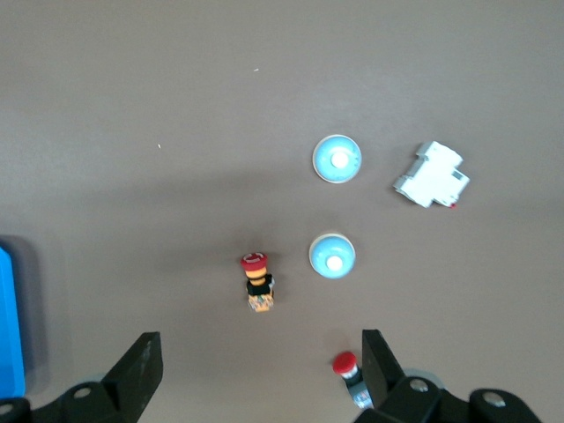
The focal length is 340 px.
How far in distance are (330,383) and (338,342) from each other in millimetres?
72

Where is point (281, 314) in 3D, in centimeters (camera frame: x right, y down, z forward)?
(-0.4, 15.1, 51.0)

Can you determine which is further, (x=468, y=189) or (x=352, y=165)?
(x=468, y=189)

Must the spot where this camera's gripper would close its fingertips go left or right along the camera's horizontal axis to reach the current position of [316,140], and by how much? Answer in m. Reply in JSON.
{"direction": "right", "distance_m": 0.055}

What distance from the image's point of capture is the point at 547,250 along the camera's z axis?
47.9cm

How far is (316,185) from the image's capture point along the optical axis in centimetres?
47.4

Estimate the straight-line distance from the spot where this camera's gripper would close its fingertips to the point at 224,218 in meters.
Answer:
0.334

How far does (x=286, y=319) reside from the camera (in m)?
0.511

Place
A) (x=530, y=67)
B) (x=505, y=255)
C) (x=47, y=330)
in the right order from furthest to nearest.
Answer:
(x=47, y=330) > (x=505, y=255) > (x=530, y=67)

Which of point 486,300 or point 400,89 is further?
point 486,300

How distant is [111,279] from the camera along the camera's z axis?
0.507 metres

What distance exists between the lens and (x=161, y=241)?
0.494 m

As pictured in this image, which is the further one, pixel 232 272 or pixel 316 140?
pixel 232 272

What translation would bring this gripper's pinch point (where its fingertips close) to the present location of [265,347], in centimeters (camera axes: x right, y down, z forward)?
(-1.7, 14.6, 35.6)

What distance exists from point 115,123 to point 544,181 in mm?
592

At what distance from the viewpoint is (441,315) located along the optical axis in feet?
1.648

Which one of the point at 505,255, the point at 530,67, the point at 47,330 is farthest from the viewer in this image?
the point at 47,330

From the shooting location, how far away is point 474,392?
100mm

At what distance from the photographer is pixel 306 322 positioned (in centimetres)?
51.1

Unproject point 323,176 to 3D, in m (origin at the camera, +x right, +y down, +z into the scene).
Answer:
(0.053, -0.048, 0.452)

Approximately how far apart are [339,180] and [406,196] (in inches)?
3.98

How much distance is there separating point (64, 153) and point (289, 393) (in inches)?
19.22

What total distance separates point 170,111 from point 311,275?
302 mm

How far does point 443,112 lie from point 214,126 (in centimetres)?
30.7

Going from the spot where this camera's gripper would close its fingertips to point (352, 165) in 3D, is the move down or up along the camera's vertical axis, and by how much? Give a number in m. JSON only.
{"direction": "up", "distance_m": 0.121}

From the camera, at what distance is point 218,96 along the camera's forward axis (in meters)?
0.455

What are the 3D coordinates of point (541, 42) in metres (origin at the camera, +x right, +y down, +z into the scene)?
(0.327, -0.216, 0.430)
